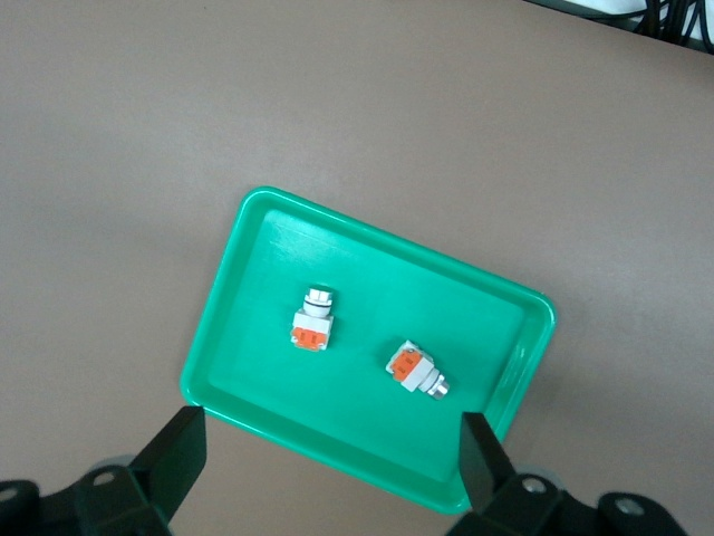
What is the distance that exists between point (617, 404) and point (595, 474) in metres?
0.08

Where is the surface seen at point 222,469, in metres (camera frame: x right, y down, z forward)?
(-0.158, 0.226, 0.494)

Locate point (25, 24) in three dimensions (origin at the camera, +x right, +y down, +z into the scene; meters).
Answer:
(-0.356, -0.264, 0.458)

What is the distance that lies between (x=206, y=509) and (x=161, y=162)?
398mm

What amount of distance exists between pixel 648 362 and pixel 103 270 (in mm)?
594

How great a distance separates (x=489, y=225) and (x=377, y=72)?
0.627ft

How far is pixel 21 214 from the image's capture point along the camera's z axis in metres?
0.48

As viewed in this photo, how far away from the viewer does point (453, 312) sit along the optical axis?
45.4cm

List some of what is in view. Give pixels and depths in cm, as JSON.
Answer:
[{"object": "green tray", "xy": [258, 292], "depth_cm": 46.9}]

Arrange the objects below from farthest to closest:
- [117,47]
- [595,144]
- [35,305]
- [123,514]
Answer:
[35,305]
[117,47]
[595,144]
[123,514]

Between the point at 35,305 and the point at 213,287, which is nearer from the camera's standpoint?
the point at 213,287

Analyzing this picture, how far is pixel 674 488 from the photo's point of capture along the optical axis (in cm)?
45.3

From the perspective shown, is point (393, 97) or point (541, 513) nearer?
point (541, 513)

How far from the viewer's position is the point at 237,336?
47.7cm

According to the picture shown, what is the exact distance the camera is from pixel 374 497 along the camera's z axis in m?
0.48

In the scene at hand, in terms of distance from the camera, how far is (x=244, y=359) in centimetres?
47.9

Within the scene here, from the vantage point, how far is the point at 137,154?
0.46 meters

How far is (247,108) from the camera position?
44.8 centimetres
